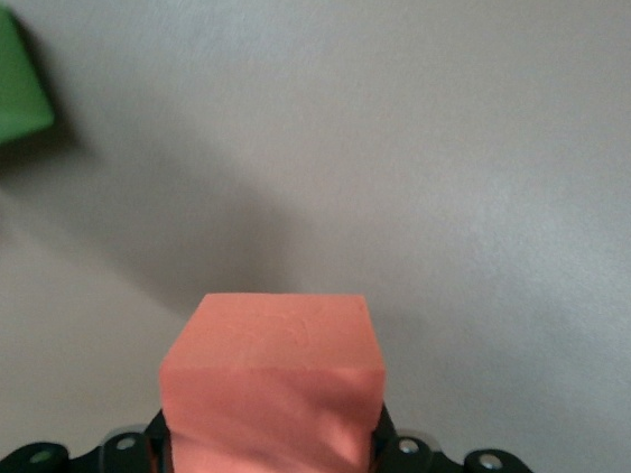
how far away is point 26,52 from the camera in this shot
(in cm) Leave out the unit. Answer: 22
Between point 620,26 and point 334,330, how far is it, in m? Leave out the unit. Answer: 0.20
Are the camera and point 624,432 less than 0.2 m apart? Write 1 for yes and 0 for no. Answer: 0
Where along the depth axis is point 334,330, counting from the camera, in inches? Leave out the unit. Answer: 5
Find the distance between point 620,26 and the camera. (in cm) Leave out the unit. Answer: 21
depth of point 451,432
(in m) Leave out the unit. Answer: 0.26
